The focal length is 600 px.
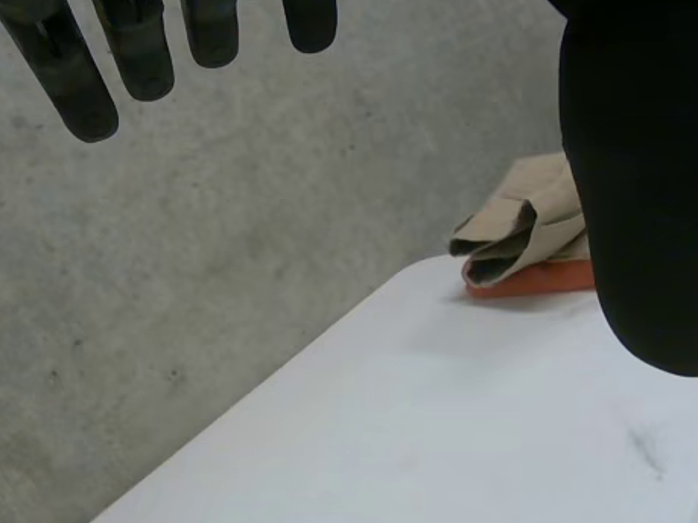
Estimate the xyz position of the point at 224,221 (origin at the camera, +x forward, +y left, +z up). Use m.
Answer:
(0.771, 0.162, 0.052)

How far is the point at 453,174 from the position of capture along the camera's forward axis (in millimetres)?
1105

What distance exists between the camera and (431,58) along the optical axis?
3.637 feet

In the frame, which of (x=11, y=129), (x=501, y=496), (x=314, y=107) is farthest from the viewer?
(x=314, y=107)

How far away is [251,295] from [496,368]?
1.227 feet

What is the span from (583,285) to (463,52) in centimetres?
73.9

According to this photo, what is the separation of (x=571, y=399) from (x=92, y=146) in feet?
1.84

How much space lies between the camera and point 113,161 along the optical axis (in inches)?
26.97

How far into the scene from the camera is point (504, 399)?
0.46 m

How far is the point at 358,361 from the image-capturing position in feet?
2.23

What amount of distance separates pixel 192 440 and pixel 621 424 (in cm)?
49.2

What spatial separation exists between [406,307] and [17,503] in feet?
1.59

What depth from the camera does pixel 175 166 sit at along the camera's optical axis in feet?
2.42

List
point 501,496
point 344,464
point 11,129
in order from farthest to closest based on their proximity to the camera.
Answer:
point 11,129 → point 344,464 → point 501,496

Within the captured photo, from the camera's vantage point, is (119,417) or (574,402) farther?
(119,417)

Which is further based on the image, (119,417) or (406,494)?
(119,417)

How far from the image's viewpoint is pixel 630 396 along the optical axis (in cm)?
39.8

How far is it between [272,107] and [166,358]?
0.38 m

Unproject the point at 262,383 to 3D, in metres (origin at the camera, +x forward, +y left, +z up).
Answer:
(0.764, 0.112, -0.158)

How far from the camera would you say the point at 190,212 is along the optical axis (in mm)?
741

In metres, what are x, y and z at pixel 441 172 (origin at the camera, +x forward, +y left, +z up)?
(1.082, -0.166, 0.159)

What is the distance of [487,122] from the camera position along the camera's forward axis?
1.20 meters

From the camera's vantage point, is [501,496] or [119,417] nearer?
[501,496]
